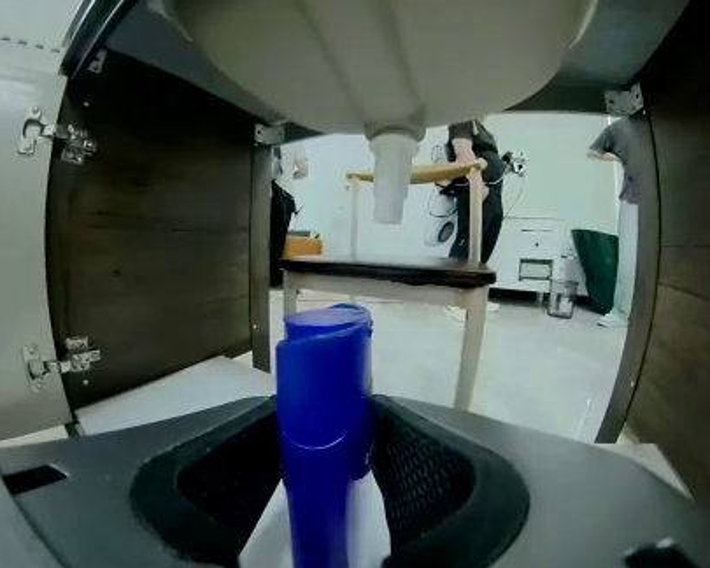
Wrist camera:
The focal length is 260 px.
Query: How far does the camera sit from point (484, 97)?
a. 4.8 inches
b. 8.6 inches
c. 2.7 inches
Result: b
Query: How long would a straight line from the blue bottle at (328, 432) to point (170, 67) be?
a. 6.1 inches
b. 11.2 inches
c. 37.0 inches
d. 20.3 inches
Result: d
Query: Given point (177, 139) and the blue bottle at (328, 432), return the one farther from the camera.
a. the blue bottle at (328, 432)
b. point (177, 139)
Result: b
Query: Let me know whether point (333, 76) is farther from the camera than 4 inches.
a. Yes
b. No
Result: a
